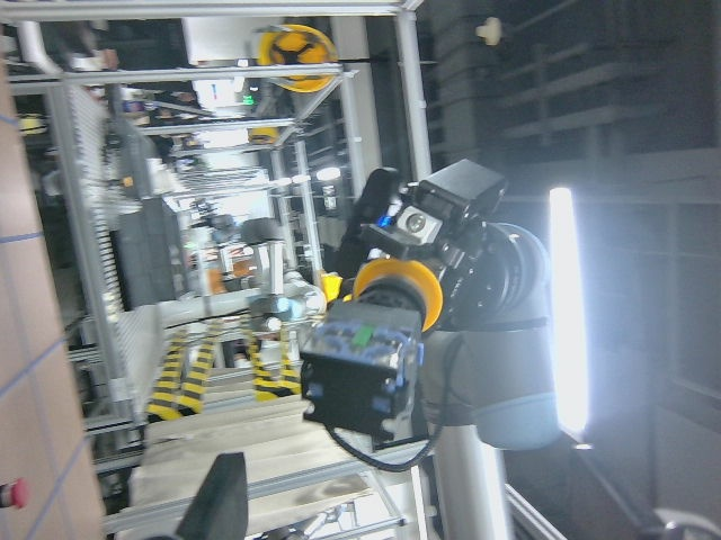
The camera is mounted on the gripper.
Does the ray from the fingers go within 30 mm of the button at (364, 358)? Yes.
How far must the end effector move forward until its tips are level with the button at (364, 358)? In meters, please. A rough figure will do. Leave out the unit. 0.07
